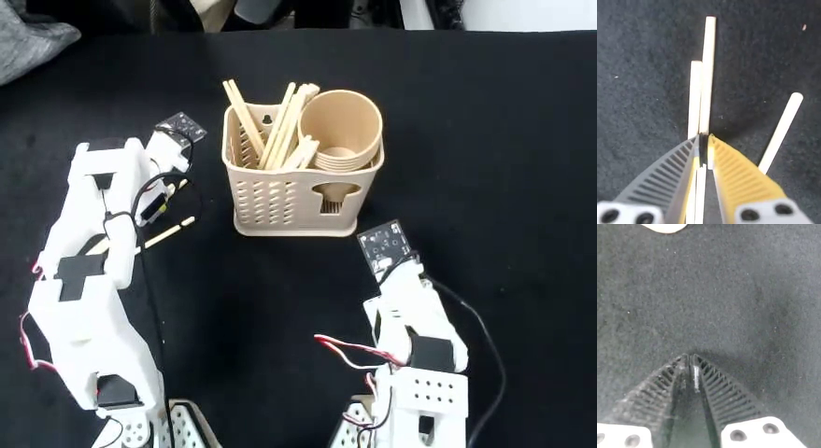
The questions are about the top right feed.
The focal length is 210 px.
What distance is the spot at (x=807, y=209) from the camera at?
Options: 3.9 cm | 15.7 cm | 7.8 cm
15.7 cm
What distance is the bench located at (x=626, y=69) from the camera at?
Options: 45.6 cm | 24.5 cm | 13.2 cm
13.2 cm
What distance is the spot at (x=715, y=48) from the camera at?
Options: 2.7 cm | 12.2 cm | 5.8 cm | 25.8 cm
12.2 cm
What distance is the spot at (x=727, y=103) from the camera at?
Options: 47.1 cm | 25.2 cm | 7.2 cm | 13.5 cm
13.5 cm
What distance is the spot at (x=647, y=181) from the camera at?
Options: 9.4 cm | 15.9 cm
9.4 cm
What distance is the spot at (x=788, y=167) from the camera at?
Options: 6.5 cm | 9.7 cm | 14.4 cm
14.4 cm
